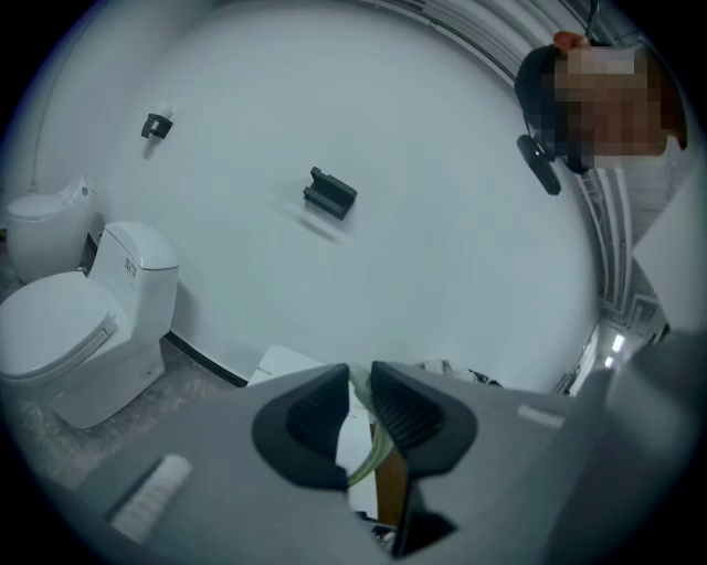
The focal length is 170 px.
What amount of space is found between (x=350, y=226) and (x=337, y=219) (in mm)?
58

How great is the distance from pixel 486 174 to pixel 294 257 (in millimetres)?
964

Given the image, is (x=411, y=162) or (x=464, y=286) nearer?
(x=411, y=162)

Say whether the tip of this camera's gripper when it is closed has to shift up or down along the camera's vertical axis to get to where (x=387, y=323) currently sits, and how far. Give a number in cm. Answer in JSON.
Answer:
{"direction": "down", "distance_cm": 12.9}

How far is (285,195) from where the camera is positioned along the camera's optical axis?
0.562m

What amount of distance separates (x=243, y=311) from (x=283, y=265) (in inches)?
11.28

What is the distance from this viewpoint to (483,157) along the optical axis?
58.0 centimetres

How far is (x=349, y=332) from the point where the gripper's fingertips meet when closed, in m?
0.617

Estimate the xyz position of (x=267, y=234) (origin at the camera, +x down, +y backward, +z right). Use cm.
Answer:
(-18.6, -58.7, -35.2)

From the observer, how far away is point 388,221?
0.618 m

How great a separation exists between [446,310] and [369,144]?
797 millimetres

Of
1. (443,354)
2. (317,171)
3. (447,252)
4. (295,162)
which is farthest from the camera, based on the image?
(443,354)

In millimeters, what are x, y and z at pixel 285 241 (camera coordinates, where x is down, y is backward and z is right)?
(-159, -599, -280)

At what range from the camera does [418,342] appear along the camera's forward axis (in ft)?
2.457

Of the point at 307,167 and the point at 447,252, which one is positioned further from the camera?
the point at 447,252

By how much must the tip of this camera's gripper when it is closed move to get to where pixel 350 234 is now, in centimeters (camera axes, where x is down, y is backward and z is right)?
(-23.6, -50.8, -3.8)

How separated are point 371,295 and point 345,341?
0.240m

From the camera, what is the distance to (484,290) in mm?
726

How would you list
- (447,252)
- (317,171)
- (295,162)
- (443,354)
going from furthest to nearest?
(443,354) → (447,252) → (295,162) → (317,171)

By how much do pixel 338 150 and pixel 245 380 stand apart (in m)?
1.169

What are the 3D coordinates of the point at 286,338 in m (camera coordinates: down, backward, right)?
(0.248, -0.682, -0.318)

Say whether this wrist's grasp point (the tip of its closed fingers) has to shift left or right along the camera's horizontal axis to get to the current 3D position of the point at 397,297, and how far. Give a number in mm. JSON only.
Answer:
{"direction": "right", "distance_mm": 154}

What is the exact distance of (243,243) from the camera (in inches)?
22.89

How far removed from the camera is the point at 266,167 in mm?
527

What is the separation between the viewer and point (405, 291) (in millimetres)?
686

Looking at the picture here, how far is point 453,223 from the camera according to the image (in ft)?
2.101

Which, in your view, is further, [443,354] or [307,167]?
[443,354]
